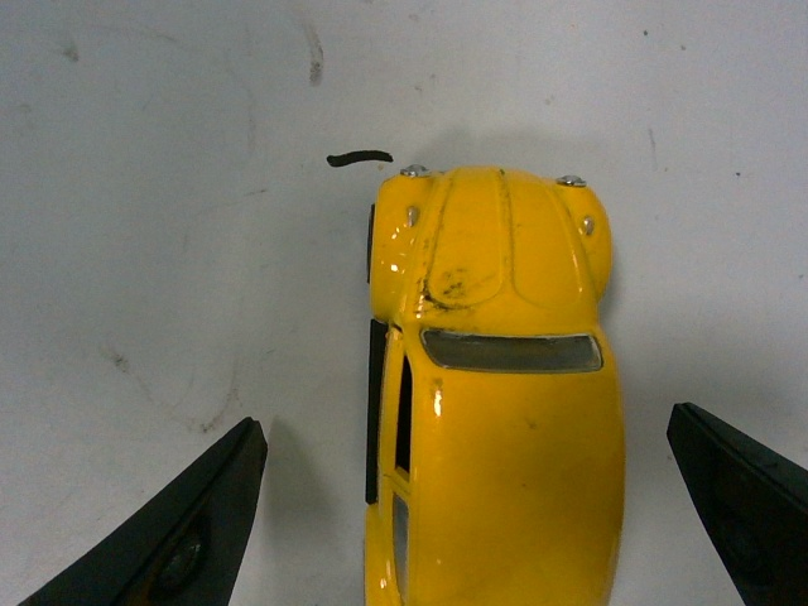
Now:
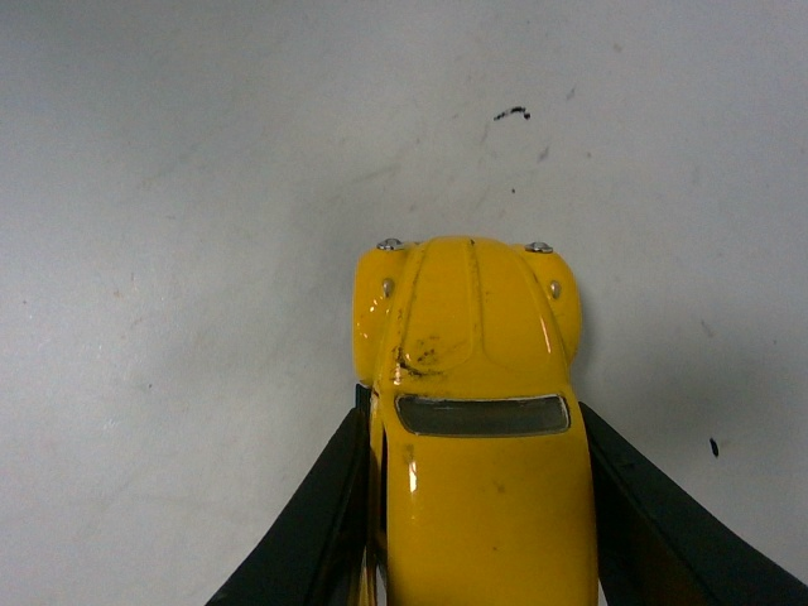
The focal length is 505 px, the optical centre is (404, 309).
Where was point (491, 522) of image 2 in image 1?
moved
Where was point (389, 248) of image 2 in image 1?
moved
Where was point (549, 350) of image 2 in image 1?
moved
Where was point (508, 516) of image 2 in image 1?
moved
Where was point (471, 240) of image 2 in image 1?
moved
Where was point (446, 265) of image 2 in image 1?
moved
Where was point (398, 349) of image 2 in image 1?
moved
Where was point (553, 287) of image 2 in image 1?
moved
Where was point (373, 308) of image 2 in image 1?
moved
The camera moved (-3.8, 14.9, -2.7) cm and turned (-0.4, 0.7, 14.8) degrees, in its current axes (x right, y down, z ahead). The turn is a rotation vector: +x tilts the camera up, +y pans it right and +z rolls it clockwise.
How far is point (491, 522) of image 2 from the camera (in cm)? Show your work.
Match in image 1: it moved, so can't triangulate
Depth by eye ≈ 7.3 cm
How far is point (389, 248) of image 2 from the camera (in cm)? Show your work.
Match in image 1: it moved, so can't triangulate
Depth by eye ≈ 9.8 cm
